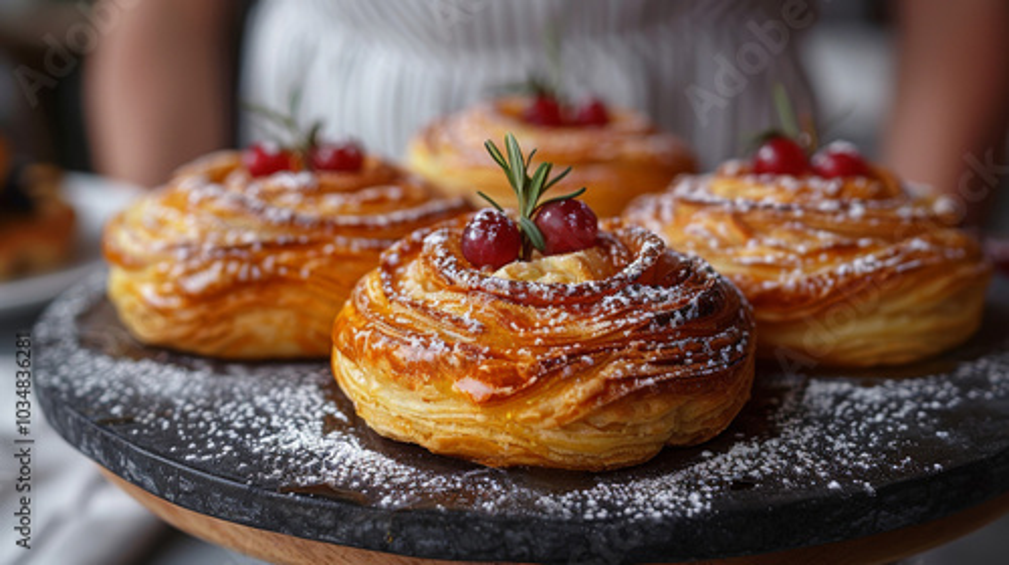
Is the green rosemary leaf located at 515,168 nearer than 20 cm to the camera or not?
no
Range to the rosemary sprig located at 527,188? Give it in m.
0.364 m
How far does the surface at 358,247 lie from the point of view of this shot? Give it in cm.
41.7 cm
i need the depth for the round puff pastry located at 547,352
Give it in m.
0.341 m
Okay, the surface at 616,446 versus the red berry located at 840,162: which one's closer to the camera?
the surface at 616,446
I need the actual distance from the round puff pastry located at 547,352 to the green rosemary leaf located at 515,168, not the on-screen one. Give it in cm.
5.0 cm
